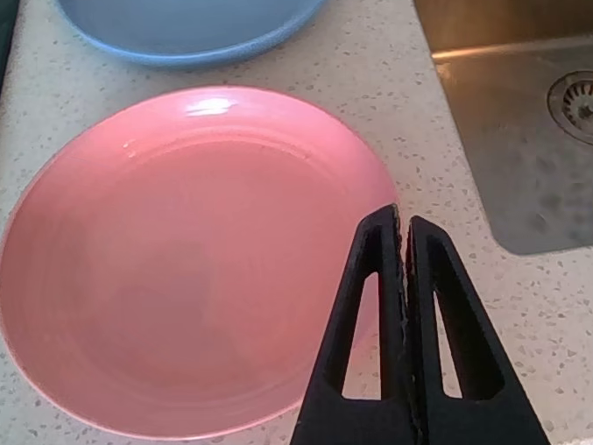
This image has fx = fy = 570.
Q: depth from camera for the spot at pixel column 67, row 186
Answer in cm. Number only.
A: 32.7
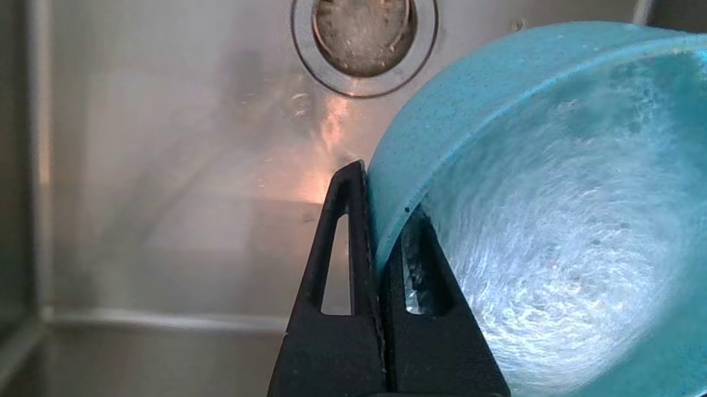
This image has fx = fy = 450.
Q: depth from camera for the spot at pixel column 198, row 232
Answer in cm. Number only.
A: 37.4
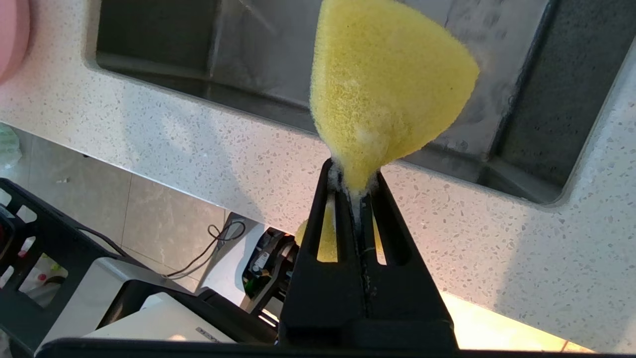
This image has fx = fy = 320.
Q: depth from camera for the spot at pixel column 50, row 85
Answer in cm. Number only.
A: 37.9
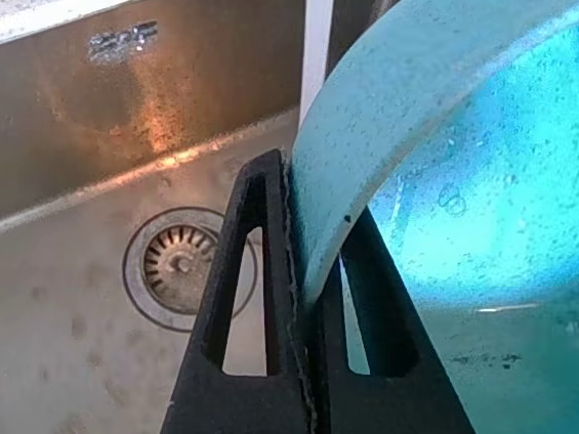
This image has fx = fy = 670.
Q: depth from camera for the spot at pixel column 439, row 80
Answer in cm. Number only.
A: 9.7
